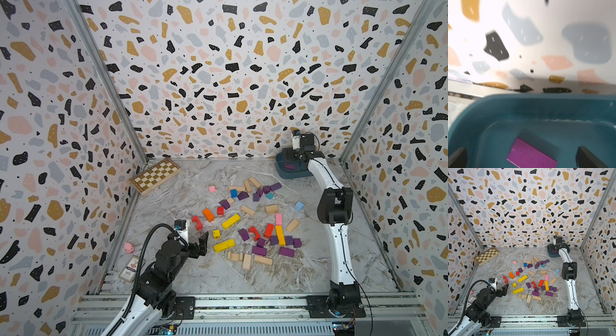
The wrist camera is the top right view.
What's the camera depth reading for the storage bin @ (555,103)?
A) 137 millimeters
B) 66 millimeters
C) 15 millimeters
D) 32 millimeters

A

What's the camera depth reading for pixel (486,116)?
A) 88 millimeters
B) 34 millimeters
C) 143 millimeters
D) 54 millimeters

C

What's the camera depth reading for pixel (595,33)?
A) 106 millimeters
B) 28 millimeters
C) 207 millimeters
D) 55 millimeters

A

What's the camera depth reading for pixel (583,139)?
A) 36 millimeters
B) 171 millimeters
C) 78 millimeters

B

What's the camera depth reading for pixel (476,141)?
A) 91 millimeters
B) 145 millimeters

B

